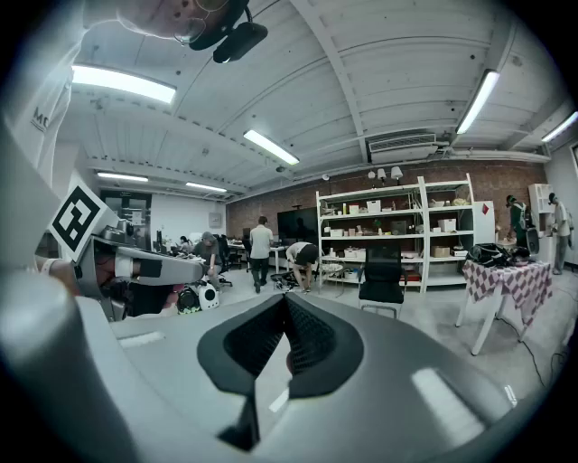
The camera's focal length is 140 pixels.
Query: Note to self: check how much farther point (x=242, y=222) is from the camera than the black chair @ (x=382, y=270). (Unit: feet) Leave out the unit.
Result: 11.3
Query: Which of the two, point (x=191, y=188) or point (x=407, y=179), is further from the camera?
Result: point (x=191, y=188)
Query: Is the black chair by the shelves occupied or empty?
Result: Empty
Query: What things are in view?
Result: There are white shelves with items on them, a black chair, a table with a checked cloth, several people, ceiling lights and black gripper fingers.
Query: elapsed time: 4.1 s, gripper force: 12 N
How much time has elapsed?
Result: The elapsed time is 4.1 s.
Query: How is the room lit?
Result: By bright ceiling strip lights
